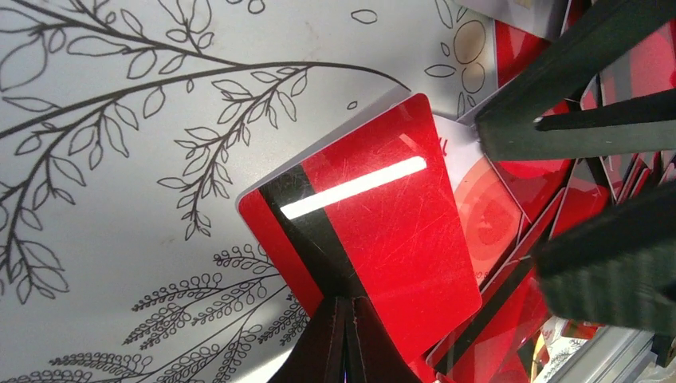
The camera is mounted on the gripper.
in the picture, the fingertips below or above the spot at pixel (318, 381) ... above
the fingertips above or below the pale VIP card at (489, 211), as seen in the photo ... below
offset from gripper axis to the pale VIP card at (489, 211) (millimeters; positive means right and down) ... (48, -16)
